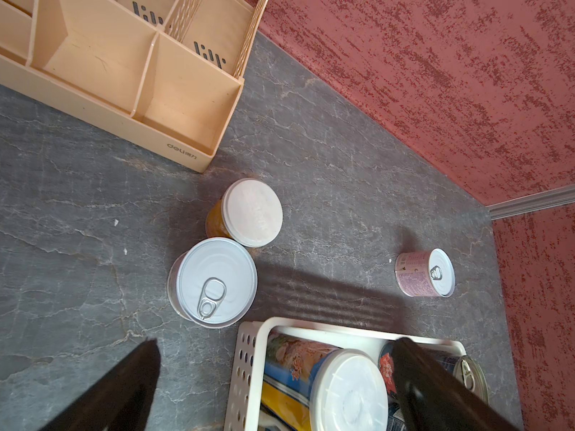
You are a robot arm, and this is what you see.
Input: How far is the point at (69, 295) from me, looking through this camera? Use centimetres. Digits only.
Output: 20.4
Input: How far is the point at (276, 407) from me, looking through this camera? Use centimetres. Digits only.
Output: 19.5
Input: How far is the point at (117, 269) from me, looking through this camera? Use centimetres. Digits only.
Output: 22.8
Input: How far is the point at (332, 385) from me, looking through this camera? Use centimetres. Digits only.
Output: 16.1
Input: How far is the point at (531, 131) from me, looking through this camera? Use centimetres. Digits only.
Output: 54.7
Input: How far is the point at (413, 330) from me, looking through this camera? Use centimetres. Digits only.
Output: 44.4
